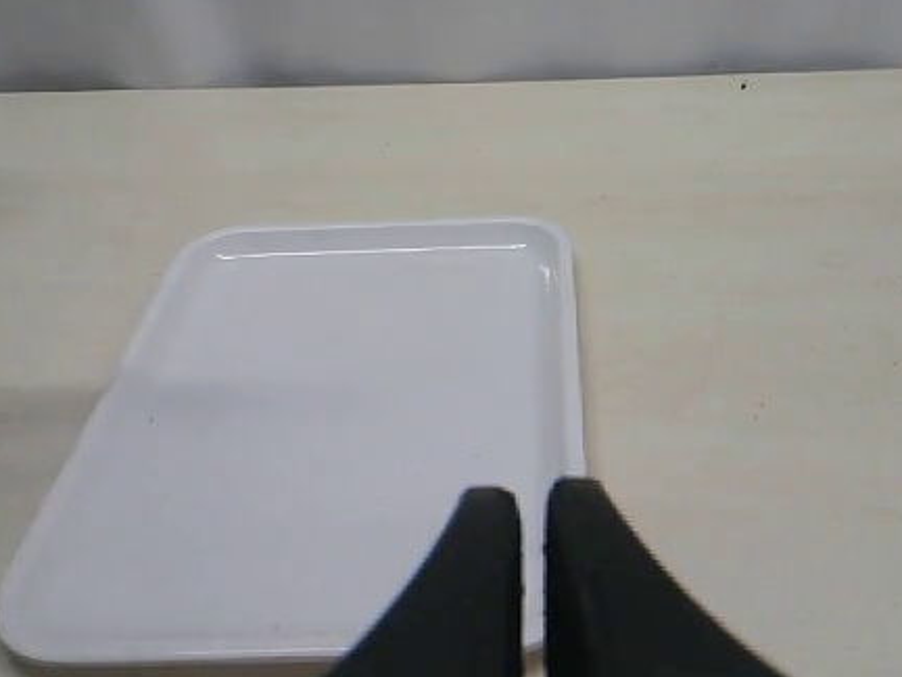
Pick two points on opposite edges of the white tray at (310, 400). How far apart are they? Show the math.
True size ≈ 19.4 cm
Edges: (74, 452), (581, 434)
Size in the image = √((581 − 74)² + (452 − 434)²) = 507 px
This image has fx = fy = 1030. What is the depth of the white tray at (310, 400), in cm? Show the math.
Depth = focal length × true size / size in the image = 1030 × 19.4 / 507 = 39.4 cm
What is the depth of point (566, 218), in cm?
54.0
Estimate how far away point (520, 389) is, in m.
0.424
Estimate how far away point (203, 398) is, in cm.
42.8
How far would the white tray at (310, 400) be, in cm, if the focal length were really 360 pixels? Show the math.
Depth = focal length × true size / size in the image = 360 × 19.4 / 507 = 13.8 cm
